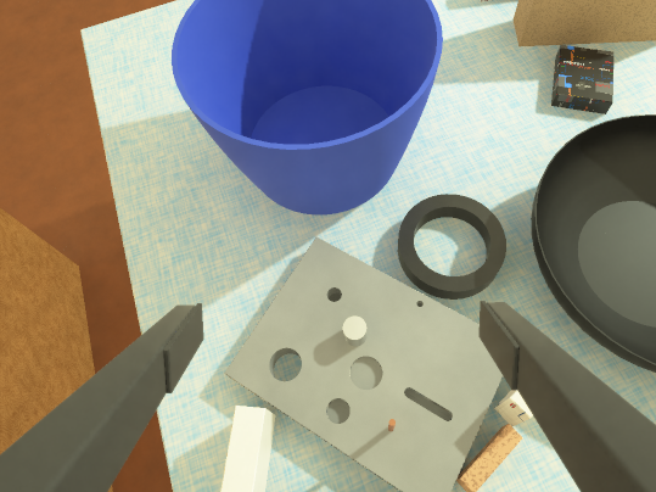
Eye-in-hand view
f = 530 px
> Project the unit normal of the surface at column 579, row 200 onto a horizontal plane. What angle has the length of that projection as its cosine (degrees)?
63°
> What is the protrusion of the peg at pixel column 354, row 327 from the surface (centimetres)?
2.5 centimetres
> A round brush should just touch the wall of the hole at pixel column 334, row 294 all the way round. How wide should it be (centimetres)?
1.4 centimetres
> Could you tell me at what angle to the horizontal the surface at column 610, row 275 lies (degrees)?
0°
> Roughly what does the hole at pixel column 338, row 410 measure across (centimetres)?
2.1 centimetres
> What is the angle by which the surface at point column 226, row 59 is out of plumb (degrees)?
10°
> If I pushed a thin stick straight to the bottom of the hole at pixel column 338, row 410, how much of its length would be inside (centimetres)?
0.9 centimetres
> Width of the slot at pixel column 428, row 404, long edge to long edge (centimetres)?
0.9 centimetres
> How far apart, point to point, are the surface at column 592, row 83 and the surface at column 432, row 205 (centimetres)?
24.9 centimetres
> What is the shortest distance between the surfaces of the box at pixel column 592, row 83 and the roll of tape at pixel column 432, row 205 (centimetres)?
17.4 centimetres
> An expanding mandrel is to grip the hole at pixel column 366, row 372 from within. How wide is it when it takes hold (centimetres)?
2.9 centimetres
